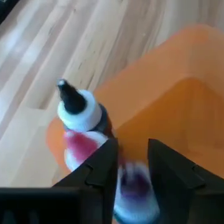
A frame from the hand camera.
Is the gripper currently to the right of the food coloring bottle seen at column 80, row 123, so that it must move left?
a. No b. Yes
b
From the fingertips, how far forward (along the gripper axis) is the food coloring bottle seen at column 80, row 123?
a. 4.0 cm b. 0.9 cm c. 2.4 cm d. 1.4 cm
c
